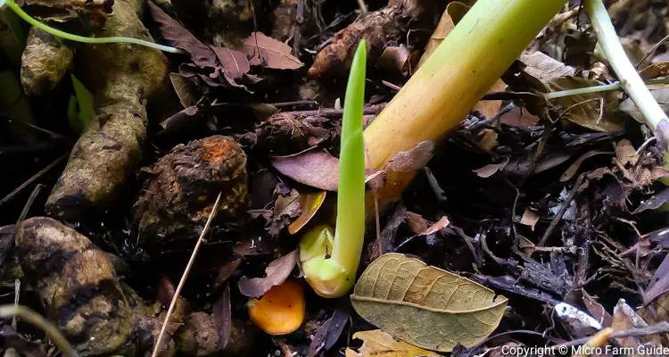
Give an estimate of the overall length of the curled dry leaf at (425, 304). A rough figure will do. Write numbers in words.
four centimetres
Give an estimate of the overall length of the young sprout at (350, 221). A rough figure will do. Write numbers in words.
seven centimetres
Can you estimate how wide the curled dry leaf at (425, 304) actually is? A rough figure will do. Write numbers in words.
two centimetres
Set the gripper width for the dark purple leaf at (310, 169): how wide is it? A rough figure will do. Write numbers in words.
one centimetre
